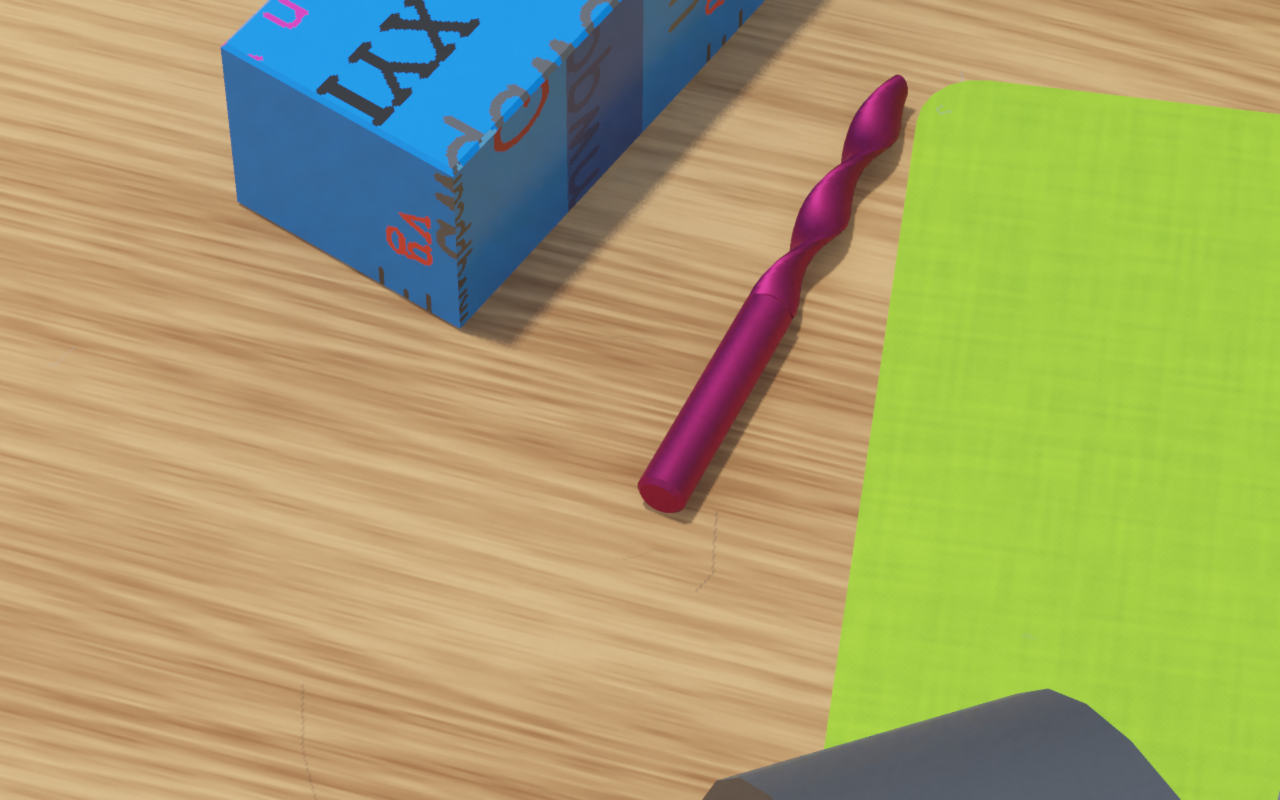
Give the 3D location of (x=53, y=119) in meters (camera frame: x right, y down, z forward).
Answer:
(-0.101, -0.048, 0.756)

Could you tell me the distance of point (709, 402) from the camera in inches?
27.94

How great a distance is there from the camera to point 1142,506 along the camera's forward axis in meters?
0.71

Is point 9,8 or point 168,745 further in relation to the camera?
point 9,8

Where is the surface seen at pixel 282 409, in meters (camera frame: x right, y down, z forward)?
(-0.059, 0.002, 0.719)

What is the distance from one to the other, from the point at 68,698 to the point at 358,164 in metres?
0.10

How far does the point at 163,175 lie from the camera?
74.9 centimetres

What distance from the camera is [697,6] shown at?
29.44 inches

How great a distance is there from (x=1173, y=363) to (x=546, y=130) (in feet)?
0.36

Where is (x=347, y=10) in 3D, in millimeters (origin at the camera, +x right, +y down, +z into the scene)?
(-48, -64, 717)

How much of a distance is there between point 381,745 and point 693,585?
0.06m

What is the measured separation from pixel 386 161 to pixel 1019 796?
41.7 cm

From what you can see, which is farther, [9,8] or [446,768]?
[9,8]

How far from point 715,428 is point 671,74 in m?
0.07

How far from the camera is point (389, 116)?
70.3 cm

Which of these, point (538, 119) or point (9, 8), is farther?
point (9, 8)

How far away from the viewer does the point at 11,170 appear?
0.75m

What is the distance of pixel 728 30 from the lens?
2.509 ft

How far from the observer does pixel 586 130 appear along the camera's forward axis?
733mm

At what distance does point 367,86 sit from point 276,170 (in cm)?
3.0

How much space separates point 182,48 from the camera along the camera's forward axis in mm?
766
